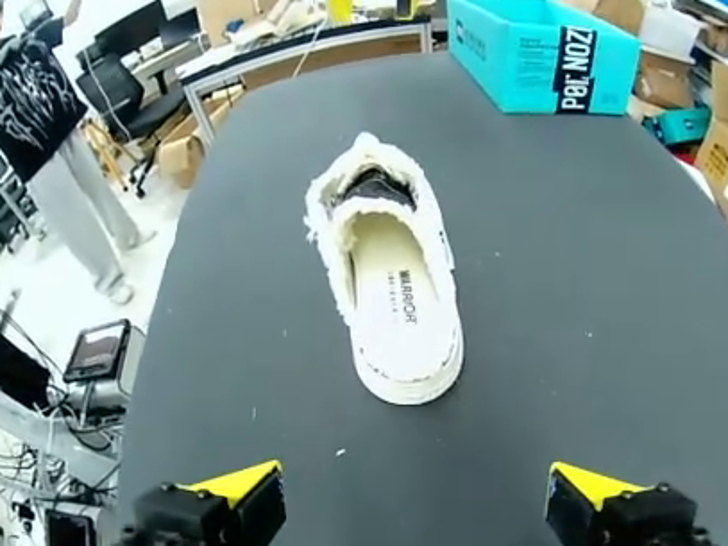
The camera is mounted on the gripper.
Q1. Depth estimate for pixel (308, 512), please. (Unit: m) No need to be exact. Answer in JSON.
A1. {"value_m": 0.21}

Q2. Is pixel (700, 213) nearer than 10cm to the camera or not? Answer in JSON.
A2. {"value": false}

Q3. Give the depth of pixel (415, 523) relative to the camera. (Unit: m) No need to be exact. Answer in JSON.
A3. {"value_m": 0.19}

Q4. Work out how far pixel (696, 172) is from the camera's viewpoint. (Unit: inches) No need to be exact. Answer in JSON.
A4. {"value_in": 40}

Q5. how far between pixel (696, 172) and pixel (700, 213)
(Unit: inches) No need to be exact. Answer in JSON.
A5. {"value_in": 46}

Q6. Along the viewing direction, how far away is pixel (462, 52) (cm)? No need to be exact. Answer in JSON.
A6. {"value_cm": 61}

